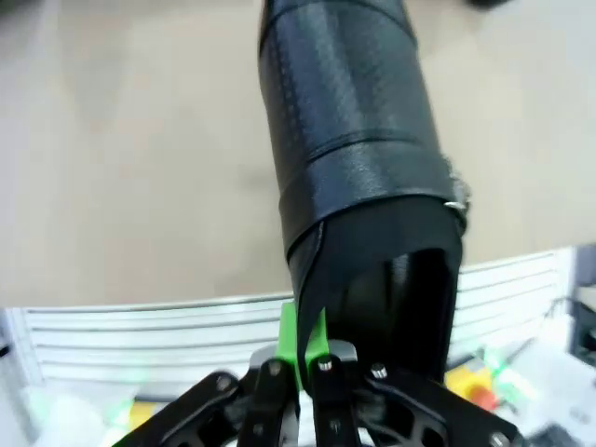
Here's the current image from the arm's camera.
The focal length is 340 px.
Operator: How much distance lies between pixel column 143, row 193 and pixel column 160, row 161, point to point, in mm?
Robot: ~33 millimetres
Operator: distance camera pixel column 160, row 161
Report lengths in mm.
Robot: ~283 millimetres
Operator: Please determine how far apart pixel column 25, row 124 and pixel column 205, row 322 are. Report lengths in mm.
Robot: ~343 millimetres
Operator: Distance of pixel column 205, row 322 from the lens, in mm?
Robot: ~446 millimetres
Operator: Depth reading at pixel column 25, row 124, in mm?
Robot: ~255 millimetres
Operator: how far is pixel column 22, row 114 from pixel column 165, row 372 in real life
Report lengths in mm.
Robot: ~397 millimetres
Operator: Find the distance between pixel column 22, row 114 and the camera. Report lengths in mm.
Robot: ~253 millimetres
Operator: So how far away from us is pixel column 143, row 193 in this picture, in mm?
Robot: ~284 millimetres
